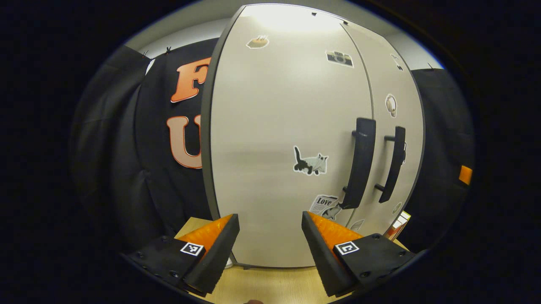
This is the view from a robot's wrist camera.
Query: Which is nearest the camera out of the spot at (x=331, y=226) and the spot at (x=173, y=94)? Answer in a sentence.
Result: The spot at (x=331, y=226) is the nearer one.
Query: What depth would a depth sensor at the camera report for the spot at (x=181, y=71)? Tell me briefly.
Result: 51.1 centimetres, roughly.
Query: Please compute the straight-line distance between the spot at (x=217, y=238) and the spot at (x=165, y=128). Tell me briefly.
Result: About 75.6 centimetres apart.
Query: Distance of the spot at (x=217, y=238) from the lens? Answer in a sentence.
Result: It's roughly 8.6 centimetres from the lens.
